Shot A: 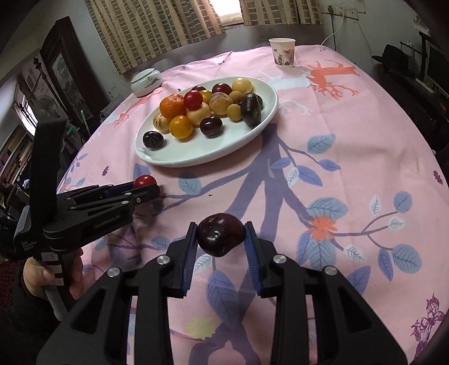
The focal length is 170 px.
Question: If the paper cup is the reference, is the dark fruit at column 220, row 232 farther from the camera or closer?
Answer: closer

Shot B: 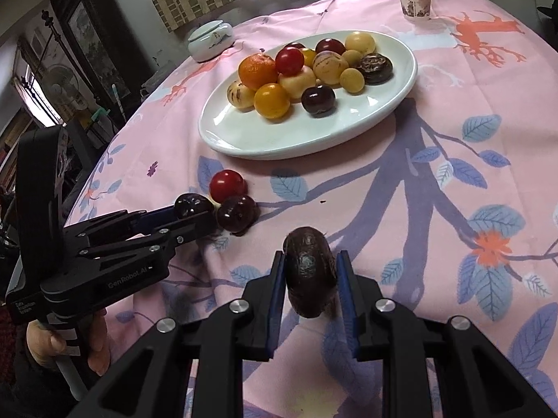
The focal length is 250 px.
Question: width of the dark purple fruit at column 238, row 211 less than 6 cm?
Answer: Yes.

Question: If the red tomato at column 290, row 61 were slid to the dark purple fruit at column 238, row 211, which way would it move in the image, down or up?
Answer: down

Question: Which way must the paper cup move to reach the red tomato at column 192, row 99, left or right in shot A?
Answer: left

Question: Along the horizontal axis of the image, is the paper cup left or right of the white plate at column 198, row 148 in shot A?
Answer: right

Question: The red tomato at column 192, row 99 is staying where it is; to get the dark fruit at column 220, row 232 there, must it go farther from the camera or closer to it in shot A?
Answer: farther

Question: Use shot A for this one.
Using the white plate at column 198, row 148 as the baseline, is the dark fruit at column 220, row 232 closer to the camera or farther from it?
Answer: closer

